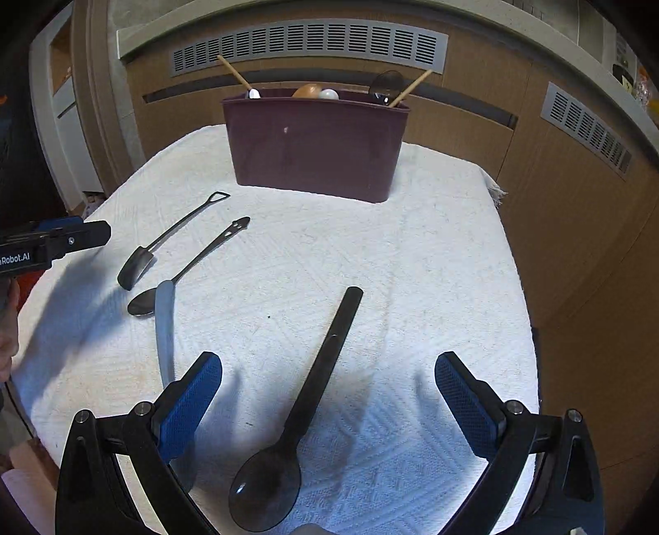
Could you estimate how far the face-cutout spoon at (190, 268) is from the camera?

18.7 cm

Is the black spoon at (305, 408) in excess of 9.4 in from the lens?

no

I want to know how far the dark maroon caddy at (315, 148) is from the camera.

22.0 cm

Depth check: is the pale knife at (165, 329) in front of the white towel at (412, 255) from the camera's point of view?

yes

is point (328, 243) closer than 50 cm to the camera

yes

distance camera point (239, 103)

19.1 cm

